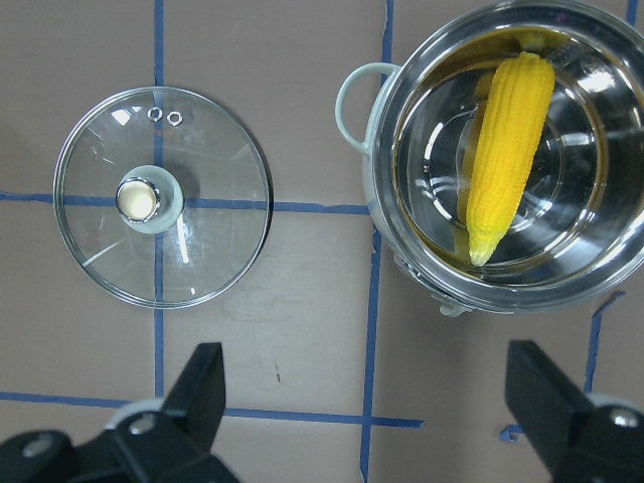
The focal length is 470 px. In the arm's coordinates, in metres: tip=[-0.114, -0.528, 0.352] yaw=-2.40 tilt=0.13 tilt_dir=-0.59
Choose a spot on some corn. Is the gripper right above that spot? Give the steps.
Corn: at (521, 88)
Spot straight below the gripper: (358, 248)
Gap right in the image ≈ 0.139 m
Gap up in the image ≈ 0.146 m
Image right, in the arm's axes = (cos(yaw), sin(yaw)) = (cos(-2.40), sin(-2.40)) = (-0.737, -0.675)
Image up, in the arm's axes = (-sin(yaw), cos(yaw)) = (0.675, -0.737)
Move = gap right · image right + gap up · image up = 0.139 · (-0.737, -0.675) + 0.146 · (0.675, -0.737) = (-0.004, -0.201) m
New position = tip + move = (-0.114, -0.528) + (-0.004, -0.201) = (-0.118, -0.729) m
Length of the move = √((-0.004)² + (-0.201)²) = 0.201 m
Lined up (within 0.02 m)? 0.201 ≥ 0.02, so no
